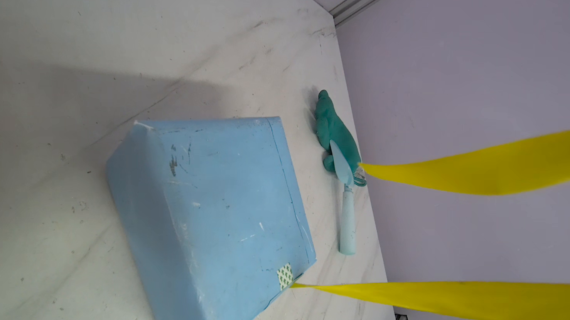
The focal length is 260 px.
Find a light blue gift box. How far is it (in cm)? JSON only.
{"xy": [211, 227], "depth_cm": 16.4}
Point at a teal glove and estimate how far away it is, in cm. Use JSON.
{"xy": [334, 129], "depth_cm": 49.8}
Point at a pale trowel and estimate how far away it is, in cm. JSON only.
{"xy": [346, 218], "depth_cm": 45.1}
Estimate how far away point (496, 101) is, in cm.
49.8
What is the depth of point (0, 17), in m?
0.16
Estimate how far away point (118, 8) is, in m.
0.22
